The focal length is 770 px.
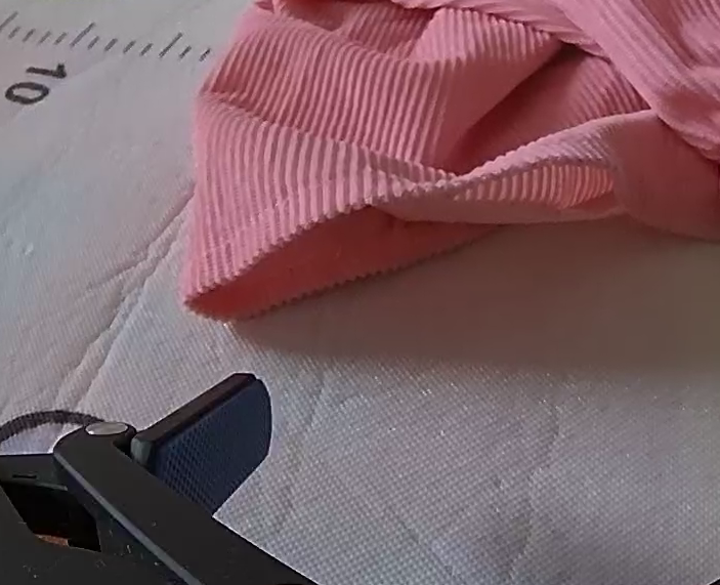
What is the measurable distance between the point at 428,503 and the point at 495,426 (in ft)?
0.088

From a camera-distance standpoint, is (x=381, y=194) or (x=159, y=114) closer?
(x=381, y=194)

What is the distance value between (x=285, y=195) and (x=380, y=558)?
0.296 ft

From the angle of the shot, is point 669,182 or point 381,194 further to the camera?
point 669,182

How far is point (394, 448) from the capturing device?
185 millimetres

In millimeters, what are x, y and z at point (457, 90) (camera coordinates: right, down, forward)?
(30, -64, 238)

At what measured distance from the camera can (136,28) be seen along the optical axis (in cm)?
31.9

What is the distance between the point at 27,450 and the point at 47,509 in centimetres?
10.2

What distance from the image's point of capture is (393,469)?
181 mm

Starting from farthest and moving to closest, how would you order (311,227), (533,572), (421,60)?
(421,60) → (311,227) → (533,572)

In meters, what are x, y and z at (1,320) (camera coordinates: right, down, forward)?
(-0.110, 0.011, 0.215)

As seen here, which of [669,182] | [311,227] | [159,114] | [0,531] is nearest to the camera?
[0,531]

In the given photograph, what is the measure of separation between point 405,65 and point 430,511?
0.141m

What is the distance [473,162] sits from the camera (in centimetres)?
23.9

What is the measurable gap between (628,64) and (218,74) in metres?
0.137

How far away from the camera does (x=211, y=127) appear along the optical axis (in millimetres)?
221

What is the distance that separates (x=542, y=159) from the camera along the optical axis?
0.615 feet

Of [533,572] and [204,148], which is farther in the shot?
[204,148]

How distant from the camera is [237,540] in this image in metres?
0.079

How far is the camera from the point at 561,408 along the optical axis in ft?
0.618

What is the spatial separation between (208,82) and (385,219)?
9.2 cm

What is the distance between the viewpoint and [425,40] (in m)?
0.264

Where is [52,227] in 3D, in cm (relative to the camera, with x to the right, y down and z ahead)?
(-10.3, -1.9, 24.0)
